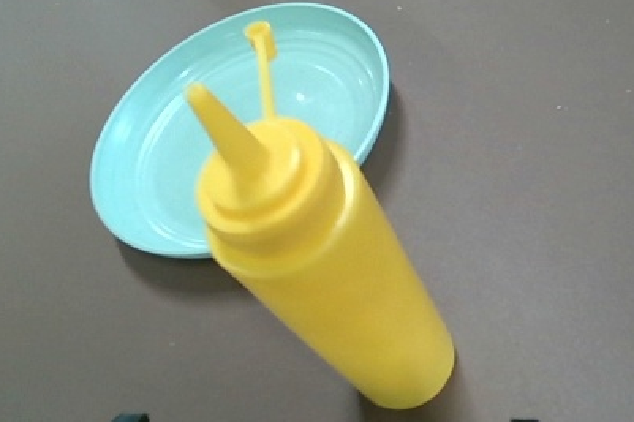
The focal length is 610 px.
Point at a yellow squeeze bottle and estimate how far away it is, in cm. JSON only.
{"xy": [299, 229], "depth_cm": 15.3}
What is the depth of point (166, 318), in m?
0.335
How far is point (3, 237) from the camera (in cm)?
41.5
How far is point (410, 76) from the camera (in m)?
0.383
